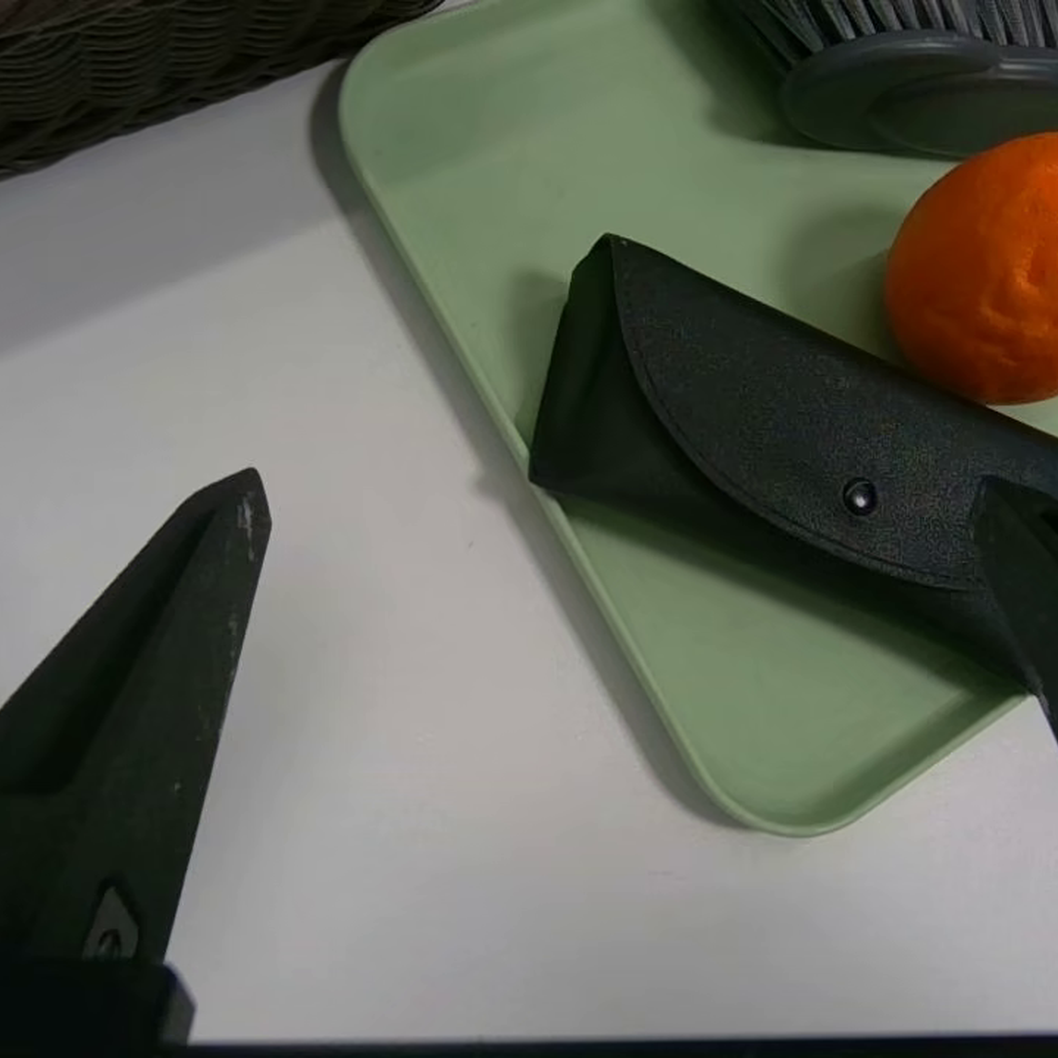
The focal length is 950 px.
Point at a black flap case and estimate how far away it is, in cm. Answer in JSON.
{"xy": [786, 426], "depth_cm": 24.9}
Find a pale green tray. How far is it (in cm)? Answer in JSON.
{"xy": [786, 707], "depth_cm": 27.3}
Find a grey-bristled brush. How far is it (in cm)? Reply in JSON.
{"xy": [932, 80], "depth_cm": 28.8}
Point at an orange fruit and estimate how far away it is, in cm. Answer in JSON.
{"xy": [1029, 266], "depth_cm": 24.6}
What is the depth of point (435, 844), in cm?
24.9
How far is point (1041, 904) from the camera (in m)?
0.279
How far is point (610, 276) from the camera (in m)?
0.254
